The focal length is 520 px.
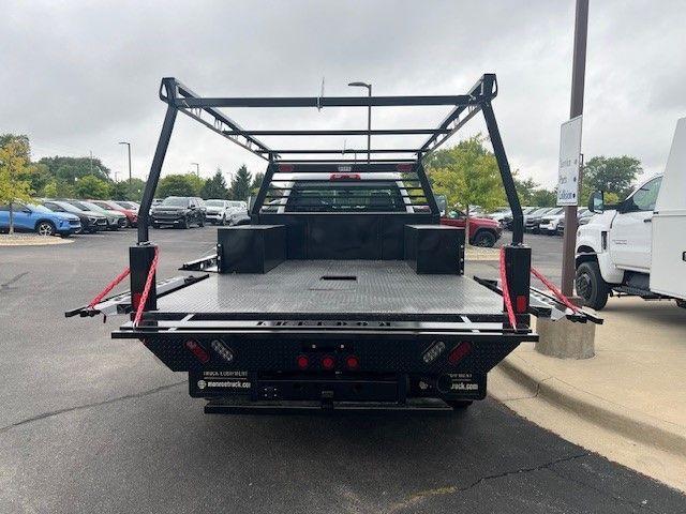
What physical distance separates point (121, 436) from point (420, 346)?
228 cm

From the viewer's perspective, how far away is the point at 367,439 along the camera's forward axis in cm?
367

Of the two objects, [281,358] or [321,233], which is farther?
[321,233]

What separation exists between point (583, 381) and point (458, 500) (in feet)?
6.98

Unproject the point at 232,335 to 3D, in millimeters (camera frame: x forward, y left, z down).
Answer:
(2822, 602, 428)

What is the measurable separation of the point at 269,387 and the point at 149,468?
93cm

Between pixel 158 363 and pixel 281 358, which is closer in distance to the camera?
pixel 281 358

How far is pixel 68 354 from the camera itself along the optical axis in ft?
18.6

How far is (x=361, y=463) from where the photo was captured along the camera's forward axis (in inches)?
131

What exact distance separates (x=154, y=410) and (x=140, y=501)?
1.36 m

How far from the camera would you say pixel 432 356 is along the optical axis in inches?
117

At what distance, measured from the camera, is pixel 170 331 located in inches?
112

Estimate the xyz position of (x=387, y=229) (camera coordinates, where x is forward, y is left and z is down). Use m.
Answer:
(5.75, -0.49, -0.30)

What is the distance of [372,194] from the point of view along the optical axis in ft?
20.7

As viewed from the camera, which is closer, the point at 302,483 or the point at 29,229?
the point at 302,483

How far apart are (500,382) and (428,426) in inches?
49.8

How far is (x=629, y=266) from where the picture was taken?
6.87 m

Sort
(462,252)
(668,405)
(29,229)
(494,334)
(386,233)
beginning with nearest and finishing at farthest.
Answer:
1. (494,334)
2. (668,405)
3. (462,252)
4. (386,233)
5. (29,229)

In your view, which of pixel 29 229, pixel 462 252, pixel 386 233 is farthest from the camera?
pixel 29 229

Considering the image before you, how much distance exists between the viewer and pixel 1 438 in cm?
365

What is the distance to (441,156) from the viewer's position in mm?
69438

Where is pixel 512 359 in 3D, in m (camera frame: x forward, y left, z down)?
(5.12, -1.67, 1.01)

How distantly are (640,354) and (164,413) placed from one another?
4.60 m
